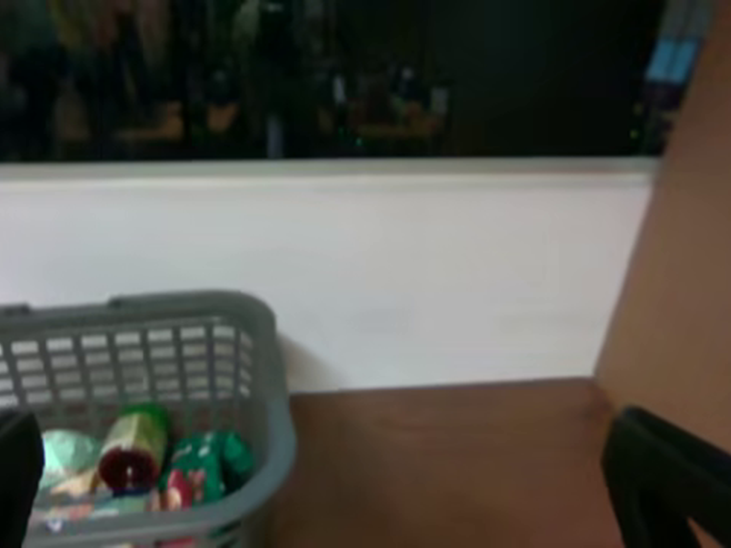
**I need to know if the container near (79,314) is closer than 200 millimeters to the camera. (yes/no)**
No.

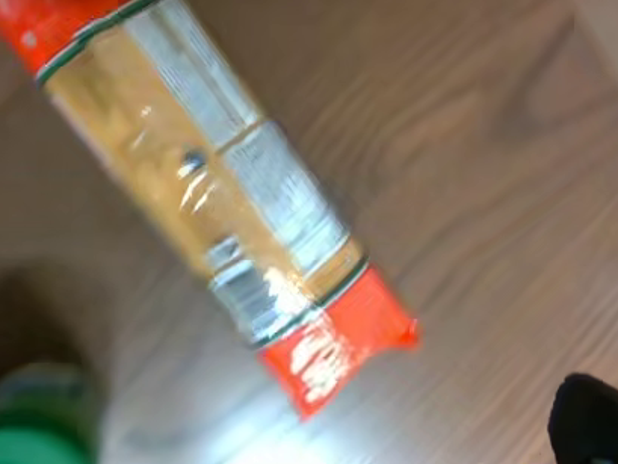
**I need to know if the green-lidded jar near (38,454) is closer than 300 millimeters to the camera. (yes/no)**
Yes.

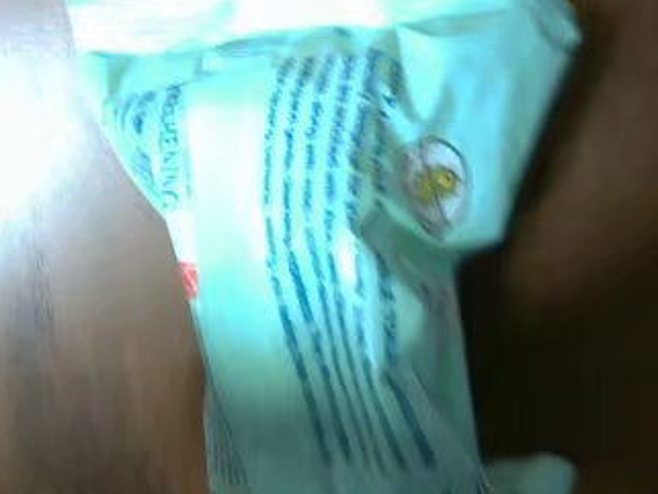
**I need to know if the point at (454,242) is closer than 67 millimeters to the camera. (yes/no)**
No.

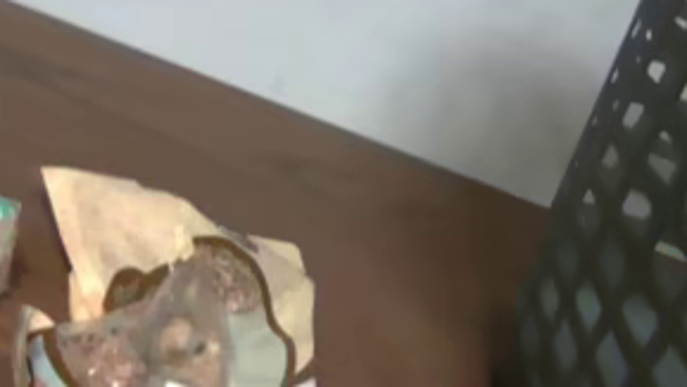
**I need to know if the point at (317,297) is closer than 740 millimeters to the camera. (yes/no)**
Yes.

